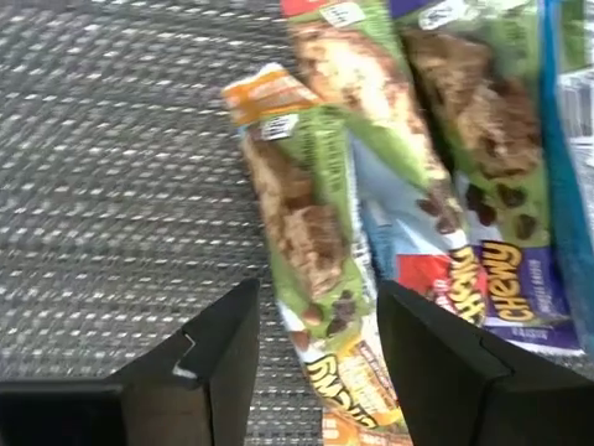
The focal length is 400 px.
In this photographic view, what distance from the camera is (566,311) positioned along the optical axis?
0.127 m

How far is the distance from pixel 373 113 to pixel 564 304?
0.085 meters

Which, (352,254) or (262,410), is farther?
(262,410)

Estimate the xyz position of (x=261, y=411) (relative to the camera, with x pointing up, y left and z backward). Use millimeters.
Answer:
(-73, 14, -154)

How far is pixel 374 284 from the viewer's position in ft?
0.417

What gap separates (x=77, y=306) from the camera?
0.443 feet

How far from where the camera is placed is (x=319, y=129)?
10.5 centimetres

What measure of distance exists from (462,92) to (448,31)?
17mm

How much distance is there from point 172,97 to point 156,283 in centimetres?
6.2

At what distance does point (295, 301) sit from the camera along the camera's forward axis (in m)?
0.117

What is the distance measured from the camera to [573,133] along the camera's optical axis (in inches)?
4.14

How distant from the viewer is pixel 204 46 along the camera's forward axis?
122 millimetres

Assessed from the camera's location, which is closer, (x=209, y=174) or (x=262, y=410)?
(x=209, y=174)

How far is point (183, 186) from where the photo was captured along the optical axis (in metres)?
0.131

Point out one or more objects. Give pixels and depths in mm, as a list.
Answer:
- orange-ended granola bar (311, 249): 113 mm

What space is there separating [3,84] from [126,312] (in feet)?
0.267

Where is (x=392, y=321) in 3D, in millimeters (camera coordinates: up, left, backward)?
(-23, -22, -92)

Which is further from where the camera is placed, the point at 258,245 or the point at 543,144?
the point at 258,245
